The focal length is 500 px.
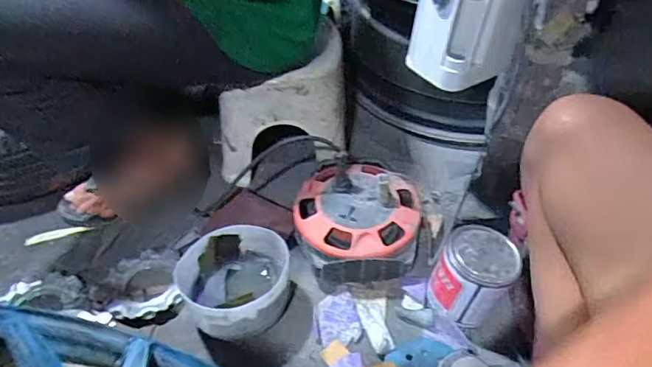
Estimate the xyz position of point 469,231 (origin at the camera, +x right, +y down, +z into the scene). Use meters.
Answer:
(0.205, 0.068, 0.718)

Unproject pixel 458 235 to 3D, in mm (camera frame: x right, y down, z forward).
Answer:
(188, 74, 713)

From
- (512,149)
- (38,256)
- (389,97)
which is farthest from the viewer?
(389,97)

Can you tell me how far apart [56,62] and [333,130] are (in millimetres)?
444

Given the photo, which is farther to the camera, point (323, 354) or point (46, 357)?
point (323, 354)

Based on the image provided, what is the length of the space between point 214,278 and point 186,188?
0.753 ft

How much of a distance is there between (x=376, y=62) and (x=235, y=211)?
0.437 metres

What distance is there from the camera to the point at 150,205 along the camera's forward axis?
2.944 ft

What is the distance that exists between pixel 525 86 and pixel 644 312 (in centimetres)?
39.1

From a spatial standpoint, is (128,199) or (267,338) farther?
(128,199)

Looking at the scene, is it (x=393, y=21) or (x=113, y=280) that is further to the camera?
(x=393, y=21)

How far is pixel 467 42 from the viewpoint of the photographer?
0.638 metres

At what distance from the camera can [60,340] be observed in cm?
51.9

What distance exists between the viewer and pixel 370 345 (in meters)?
0.713

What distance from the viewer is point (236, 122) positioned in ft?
2.837

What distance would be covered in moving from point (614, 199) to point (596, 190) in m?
0.016

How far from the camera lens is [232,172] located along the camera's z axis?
0.940m

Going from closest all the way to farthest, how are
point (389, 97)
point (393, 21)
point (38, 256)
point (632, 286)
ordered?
point (632, 286), point (38, 256), point (393, 21), point (389, 97)

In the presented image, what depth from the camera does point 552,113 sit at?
18.53 inches

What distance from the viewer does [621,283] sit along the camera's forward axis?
417 mm

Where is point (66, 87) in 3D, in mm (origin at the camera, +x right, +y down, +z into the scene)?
(-408, -151, 789)

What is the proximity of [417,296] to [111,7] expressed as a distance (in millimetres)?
591

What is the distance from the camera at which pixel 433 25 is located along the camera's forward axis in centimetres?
62.7
